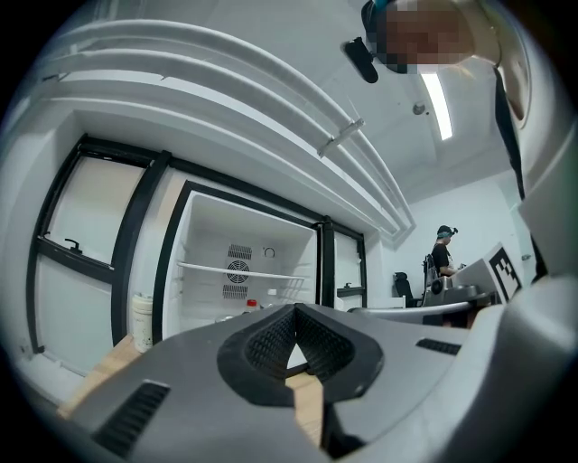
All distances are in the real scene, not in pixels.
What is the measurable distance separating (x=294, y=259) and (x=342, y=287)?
1.391 meters

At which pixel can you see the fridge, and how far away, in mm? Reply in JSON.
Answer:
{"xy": [212, 263], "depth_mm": 421}

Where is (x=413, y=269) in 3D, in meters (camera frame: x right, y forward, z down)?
(2.255, 1.960, 0.669)

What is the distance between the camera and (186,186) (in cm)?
25.0

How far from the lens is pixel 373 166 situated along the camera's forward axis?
104.8cm

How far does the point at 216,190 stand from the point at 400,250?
308.4 cm

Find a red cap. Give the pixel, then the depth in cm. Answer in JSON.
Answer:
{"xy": [251, 304], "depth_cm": 37.9}

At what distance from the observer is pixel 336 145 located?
2.879 feet

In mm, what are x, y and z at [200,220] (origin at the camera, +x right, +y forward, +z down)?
(-264, 355, -36)

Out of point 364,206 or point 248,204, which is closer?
point 248,204

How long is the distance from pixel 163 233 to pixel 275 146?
1.032 m

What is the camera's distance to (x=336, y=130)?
878 millimetres

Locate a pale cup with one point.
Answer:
(141,321)

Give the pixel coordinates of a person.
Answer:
[443, 257]

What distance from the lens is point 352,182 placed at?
1389 millimetres

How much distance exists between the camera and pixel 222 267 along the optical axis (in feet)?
1.432

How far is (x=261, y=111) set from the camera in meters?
0.688

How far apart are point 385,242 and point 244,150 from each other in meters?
2.398

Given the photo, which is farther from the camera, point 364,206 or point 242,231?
point 364,206

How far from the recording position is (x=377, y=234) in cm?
186.3

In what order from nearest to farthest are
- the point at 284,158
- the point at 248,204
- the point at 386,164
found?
the point at 248,204, the point at 284,158, the point at 386,164
